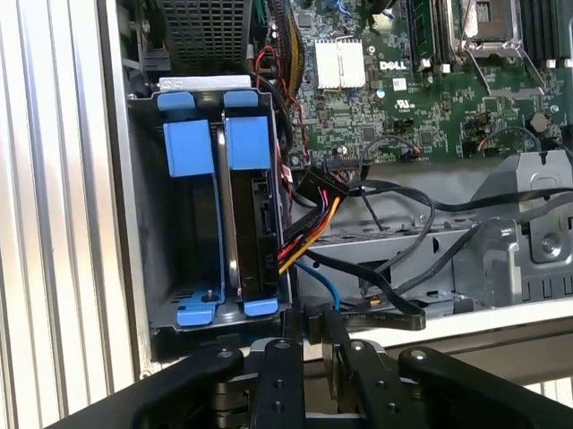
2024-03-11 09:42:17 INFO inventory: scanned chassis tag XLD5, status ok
**Work out how far the green board @ (430, 90) is from the camera's viewpoint. Give it in centimetres. A rough figure will do.**
The z-distance from the camera to the green board @ (430, 90) is 34cm.

**At what distance from the camera does the spot @ (148, 223) appear in centimetres? A rough figure will do.**
From the lens, the spot @ (148, 223) is about 19cm away.

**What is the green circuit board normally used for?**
It connects a computer's parts so they can work together.

**What is the true 3D distance from the green board @ (430, 90) to the spot @ (148, 223) in centimetres? A rough figure will do.**
The vector from the green board @ (430, 90) to the spot @ (148, 223) has a length of 29cm.

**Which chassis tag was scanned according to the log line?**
The scanned chassis tag was XLD5.

**How much further from the camera does point (310, 153) appear to be than the spot @ (252, 229) in centimetres? A rough figure will do.**
How much farther point (310, 153) is than the spot @ (252, 229) from the camera: 14cm.

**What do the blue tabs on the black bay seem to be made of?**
They seem to be made of plastic.

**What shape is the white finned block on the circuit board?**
Roughly square

